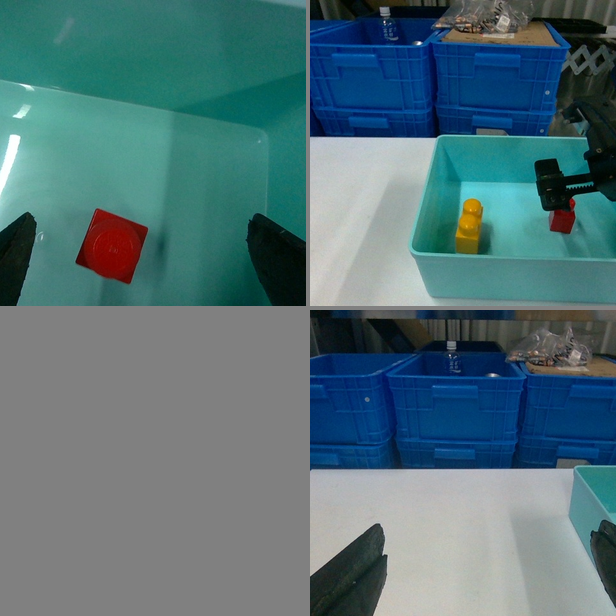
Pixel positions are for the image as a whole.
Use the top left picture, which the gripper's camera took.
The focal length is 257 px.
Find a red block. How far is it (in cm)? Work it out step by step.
Pixel: (112, 245)
Edges: (84, 236), (138, 257)
Apparent size = √((138 - 84)² + (257 - 236)²) = 58 px
Physical size ≈ 2.8 cm
Distance = focal length × physical size / apparent size = 257 × 2.8 / 58 = 12.4 cm
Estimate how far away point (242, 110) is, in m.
0.173
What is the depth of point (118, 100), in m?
0.191
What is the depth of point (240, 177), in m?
0.183
